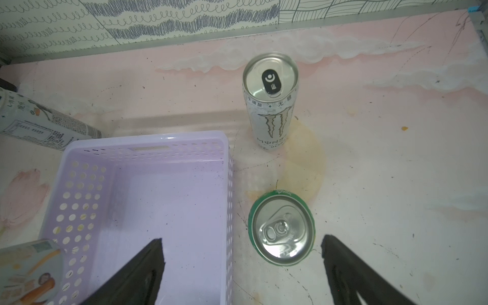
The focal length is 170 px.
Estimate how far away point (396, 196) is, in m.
0.25
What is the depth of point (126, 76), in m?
0.40
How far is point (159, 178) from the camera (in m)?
0.31
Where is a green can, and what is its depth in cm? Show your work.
Position in the image: (280, 224)
Edge pixels: (248, 227), (314, 227)
Apparent span = 314 - 248 = 66 px
Physical span: about 5.9 cm
Depth = focal length * physical span / apparent span = 170 * 5.9 / 66 = 15.2 cm
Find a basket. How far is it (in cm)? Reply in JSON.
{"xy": [139, 188], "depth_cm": 31.0}
